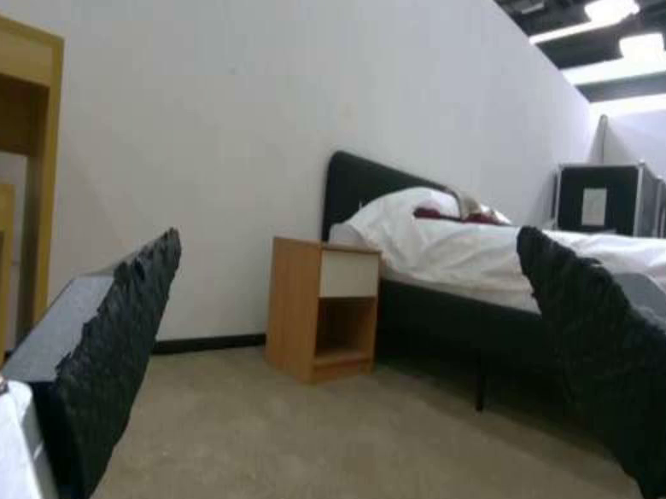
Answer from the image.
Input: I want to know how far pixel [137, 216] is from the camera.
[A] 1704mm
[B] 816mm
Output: A
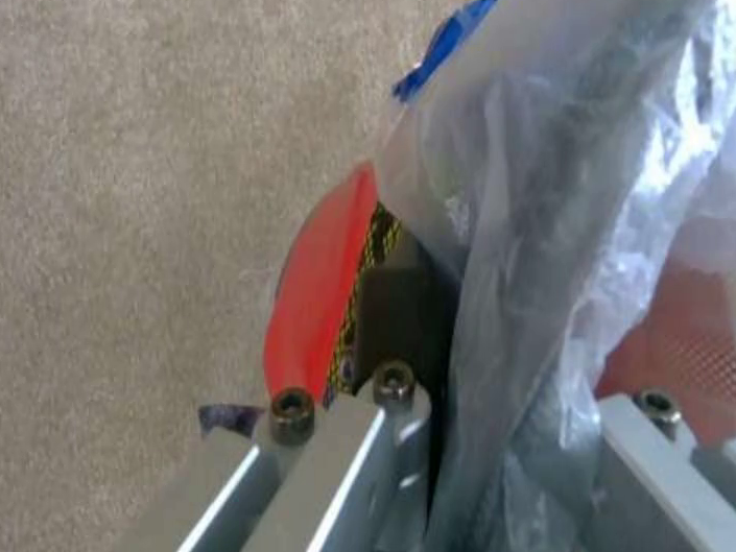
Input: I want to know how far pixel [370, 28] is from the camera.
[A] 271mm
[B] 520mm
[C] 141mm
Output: B
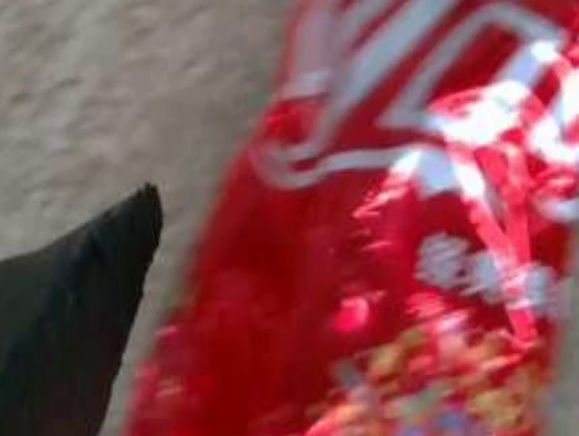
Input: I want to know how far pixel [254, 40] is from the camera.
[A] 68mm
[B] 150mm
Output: B
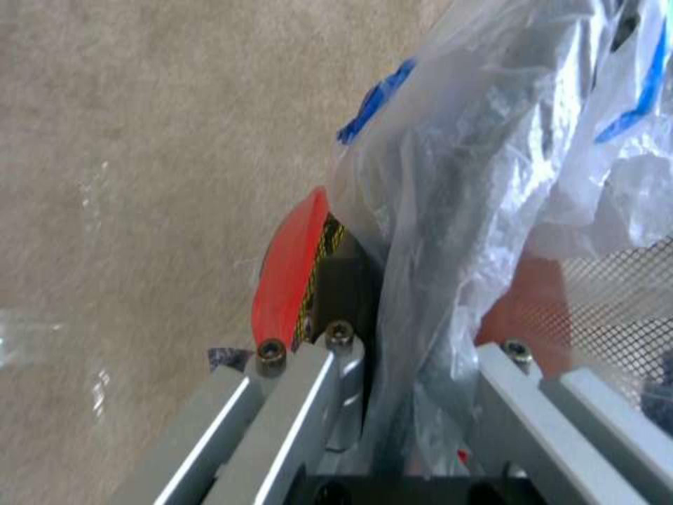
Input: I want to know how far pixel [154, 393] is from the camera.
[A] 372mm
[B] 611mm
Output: A
